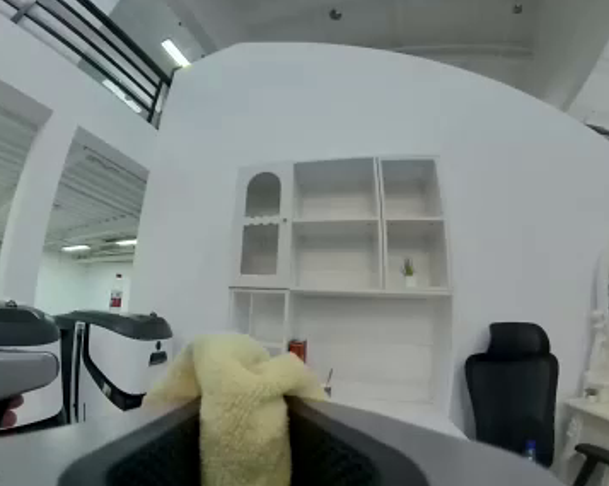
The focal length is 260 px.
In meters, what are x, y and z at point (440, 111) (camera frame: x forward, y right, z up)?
(1.475, 0.846, 0.799)

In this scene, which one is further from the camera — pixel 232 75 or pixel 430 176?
pixel 232 75

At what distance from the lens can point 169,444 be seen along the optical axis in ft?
0.193

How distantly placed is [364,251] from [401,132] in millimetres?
757

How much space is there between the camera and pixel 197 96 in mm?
2082

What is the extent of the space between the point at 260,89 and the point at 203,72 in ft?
2.745

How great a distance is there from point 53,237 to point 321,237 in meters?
5.794

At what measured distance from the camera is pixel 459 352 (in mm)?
1094

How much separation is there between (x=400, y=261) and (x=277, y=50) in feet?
6.540

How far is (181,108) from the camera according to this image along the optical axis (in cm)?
210.5

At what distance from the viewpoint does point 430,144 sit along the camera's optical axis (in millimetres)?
1428

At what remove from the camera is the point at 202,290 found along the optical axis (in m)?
1.505

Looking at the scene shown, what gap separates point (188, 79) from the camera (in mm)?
2227

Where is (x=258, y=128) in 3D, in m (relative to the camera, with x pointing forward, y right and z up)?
(1.747, -0.301, 0.813)

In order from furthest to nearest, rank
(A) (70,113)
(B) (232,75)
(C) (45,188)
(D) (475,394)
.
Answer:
(B) (232,75) > (A) (70,113) > (C) (45,188) > (D) (475,394)

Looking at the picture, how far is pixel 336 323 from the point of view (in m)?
1.283

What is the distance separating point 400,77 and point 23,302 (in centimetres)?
273.8

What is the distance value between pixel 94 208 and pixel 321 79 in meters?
3.354

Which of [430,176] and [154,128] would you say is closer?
[430,176]

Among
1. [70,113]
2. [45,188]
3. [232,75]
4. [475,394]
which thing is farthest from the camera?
[232,75]

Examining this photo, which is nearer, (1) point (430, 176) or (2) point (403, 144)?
(1) point (430, 176)

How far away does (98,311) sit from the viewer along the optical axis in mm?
1083

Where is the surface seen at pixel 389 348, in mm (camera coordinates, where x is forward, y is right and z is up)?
(1202, 433, -505)
